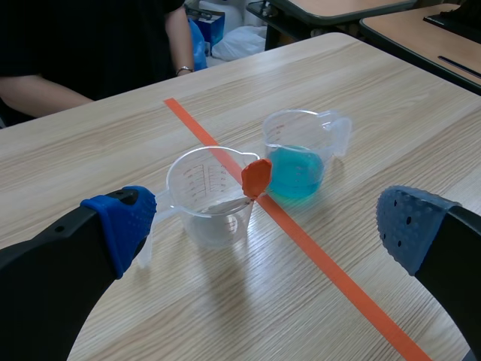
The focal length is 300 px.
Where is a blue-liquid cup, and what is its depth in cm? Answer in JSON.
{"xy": [303, 139], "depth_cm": 40.6}
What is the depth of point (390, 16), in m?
0.872
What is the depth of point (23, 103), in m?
0.582
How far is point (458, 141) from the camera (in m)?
0.496
